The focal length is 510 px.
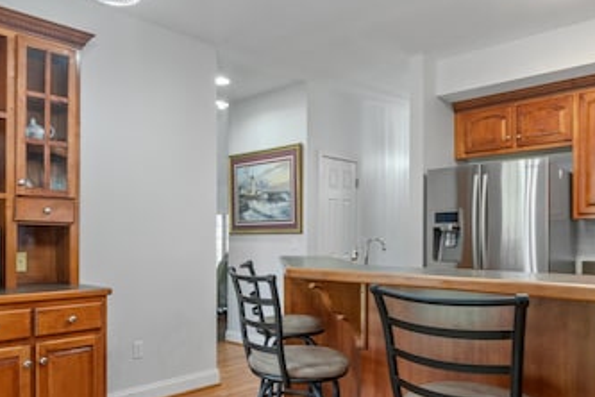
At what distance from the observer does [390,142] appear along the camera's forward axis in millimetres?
6216

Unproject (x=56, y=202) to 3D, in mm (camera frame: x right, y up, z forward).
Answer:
(-1413, -34, 2905)

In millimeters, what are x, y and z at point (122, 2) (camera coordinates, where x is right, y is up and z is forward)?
(-617, 674, 1818)

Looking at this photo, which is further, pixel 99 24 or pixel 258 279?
pixel 99 24

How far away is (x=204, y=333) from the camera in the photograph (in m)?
3.99

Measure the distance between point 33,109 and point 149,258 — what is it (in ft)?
4.23

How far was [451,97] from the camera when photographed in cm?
464

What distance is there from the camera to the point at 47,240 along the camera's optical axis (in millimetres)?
3109

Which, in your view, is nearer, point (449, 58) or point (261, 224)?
point (449, 58)

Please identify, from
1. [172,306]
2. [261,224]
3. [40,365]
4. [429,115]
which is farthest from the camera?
[261,224]

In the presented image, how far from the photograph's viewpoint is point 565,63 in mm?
3977

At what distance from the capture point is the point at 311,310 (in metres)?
2.64

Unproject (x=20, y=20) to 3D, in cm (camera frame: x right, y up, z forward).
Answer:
(-153, 97, 282)

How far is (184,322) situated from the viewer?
3866mm

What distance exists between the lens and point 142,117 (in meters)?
3.72

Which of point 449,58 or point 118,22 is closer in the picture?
point 118,22

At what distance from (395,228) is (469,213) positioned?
197 centimetres

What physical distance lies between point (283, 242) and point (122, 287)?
2.13m

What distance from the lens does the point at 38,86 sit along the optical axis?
295 cm

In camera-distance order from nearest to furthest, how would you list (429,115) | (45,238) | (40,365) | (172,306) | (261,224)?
1. (40,365)
2. (45,238)
3. (172,306)
4. (429,115)
5. (261,224)

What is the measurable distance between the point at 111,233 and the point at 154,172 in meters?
0.58

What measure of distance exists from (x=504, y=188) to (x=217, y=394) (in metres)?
2.73

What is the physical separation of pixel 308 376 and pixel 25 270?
206 centimetres
